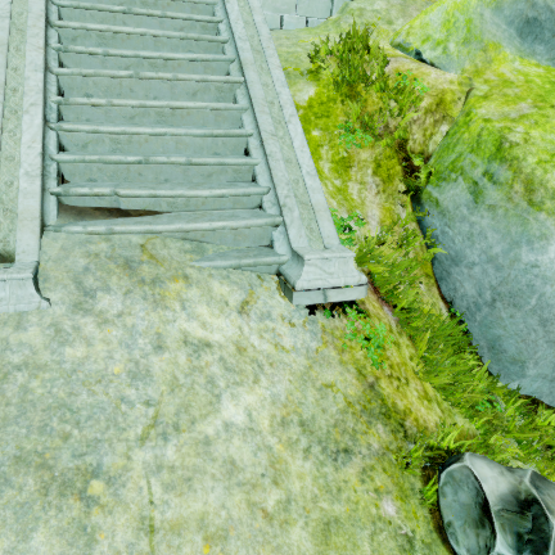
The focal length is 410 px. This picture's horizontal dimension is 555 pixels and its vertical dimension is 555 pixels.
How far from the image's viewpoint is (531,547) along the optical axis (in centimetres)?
259

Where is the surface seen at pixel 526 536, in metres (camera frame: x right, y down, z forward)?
(1.60, 1.68, 2.63)

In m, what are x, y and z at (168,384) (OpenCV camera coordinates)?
(-0.75, 0.74, 2.78)

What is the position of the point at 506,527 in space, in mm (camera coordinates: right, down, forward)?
(1477, 1620, 2635)

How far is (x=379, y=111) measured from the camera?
5.82 metres

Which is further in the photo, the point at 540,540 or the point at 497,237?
the point at 497,237

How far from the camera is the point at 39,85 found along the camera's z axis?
3941 millimetres

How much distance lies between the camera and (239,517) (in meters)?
2.43

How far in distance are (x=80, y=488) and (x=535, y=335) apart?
4.84m

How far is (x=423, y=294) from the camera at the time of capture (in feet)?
15.8

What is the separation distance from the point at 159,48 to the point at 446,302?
4.80 m

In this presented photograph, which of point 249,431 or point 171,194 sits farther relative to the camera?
point 171,194

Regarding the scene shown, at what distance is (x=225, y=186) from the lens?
4161 millimetres

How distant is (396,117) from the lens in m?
5.89

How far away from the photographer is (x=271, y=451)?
2.78 meters

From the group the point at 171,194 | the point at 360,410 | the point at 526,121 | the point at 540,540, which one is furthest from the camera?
the point at 526,121

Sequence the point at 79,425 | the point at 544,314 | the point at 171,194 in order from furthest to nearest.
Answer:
1. the point at 544,314
2. the point at 171,194
3. the point at 79,425

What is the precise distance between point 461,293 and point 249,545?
160 inches

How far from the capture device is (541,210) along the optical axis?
4.60m

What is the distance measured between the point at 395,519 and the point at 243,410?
1.33 meters

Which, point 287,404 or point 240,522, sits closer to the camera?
point 240,522

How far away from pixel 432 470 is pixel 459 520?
529mm

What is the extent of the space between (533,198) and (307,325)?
121 inches
